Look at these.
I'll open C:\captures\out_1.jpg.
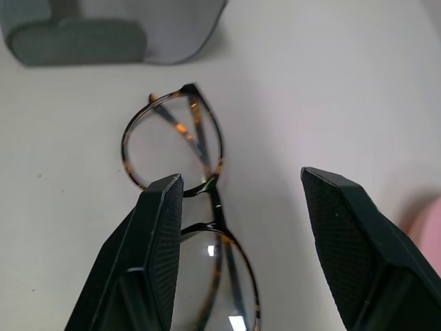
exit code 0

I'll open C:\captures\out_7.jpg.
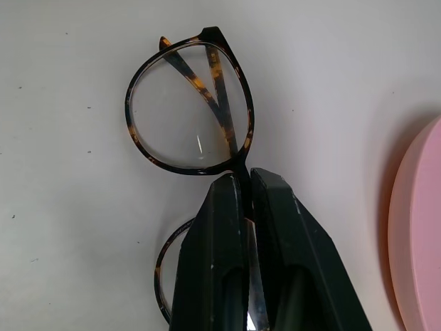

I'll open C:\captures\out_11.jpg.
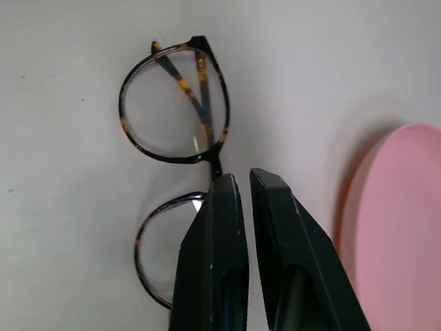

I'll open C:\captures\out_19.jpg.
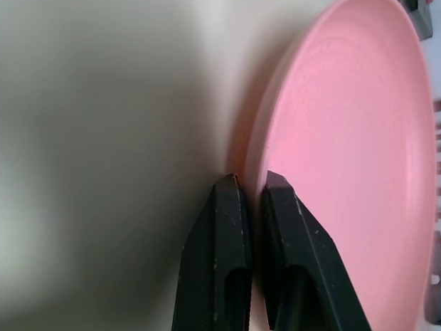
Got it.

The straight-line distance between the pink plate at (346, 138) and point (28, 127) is 14.3 cm.
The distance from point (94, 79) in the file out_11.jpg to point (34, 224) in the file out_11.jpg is 6.2 cm.
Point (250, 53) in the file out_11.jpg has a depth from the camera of 16.7 cm.
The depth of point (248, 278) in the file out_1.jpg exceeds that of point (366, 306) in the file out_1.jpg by 7.3 cm.
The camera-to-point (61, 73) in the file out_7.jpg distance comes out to 9.6 cm.
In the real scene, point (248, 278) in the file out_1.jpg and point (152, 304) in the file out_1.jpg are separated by 8.2 cm, point to point.
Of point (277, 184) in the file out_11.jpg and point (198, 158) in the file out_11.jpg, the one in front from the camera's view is point (277, 184) in the file out_11.jpg.
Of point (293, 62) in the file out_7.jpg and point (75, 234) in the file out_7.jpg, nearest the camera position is point (75, 234) in the file out_7.jpg.
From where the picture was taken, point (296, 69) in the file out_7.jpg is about 15.4 cm away.
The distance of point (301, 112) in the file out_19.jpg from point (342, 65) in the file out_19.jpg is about 4.5 cm.
